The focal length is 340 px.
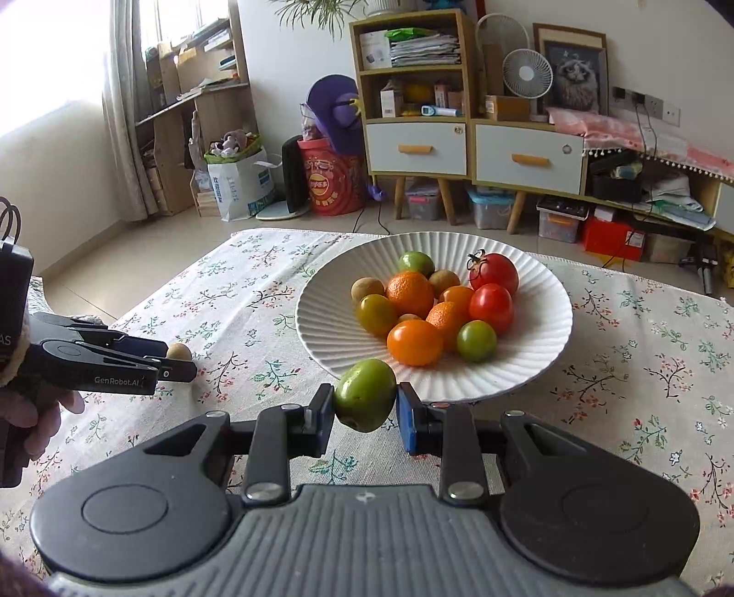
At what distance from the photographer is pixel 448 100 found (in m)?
1.02

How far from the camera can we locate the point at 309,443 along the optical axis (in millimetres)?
95

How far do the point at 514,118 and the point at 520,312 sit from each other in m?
0.95

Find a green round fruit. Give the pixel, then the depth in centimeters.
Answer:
(366, 393), 12.9 centimeters

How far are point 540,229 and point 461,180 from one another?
0.33 m

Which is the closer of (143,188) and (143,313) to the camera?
(143,313)

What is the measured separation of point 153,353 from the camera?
257 mm

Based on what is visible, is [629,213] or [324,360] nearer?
[324,360]

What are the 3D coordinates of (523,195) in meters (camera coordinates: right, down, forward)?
(0.536, -0.393, 1.016)

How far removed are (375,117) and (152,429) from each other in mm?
1203

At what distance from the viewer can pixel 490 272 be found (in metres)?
0.25

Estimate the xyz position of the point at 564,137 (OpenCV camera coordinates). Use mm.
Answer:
(609, -532, 809)

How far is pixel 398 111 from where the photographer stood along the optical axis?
3.448 ft

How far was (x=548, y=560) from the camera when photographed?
3.5 centimetres

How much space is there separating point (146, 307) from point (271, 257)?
0.598 feet

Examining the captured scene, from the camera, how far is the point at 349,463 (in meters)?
0.19

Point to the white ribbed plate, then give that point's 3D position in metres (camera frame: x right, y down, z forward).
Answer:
(542, 349), at (0.114, 0.024, 0.197)

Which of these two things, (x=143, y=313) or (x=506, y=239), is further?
(x=506, y=239)

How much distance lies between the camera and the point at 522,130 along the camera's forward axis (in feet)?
2.83
